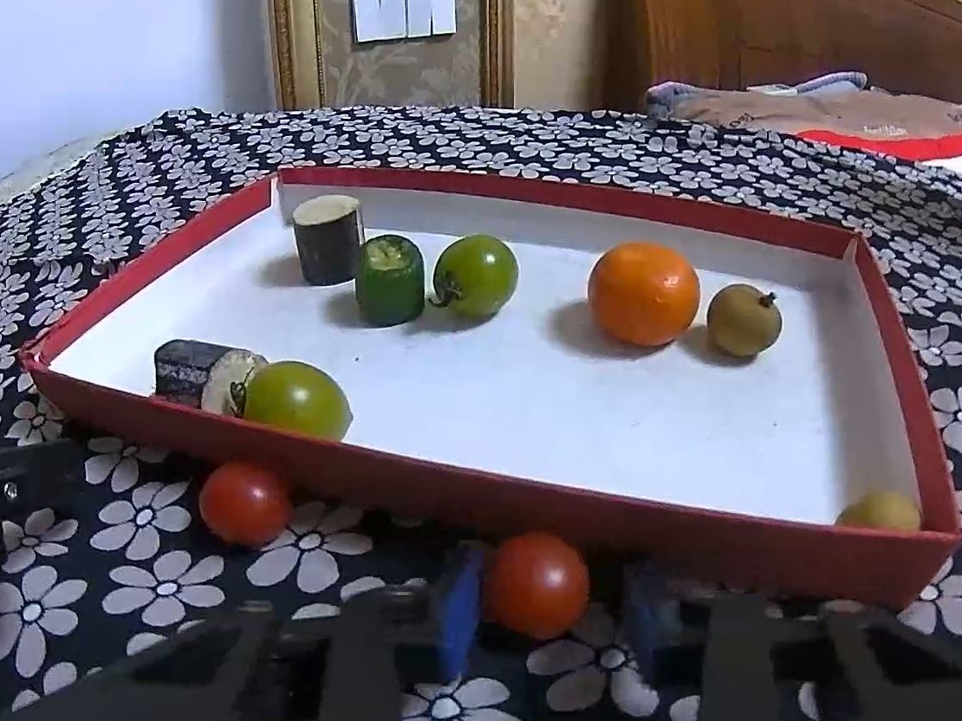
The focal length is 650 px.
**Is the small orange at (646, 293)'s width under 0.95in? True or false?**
false

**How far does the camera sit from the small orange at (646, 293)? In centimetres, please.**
23.4cm from the camera.

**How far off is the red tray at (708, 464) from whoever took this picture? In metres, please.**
Roughly 0.203m.

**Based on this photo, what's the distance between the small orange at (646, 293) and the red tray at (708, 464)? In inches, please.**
~2.7in

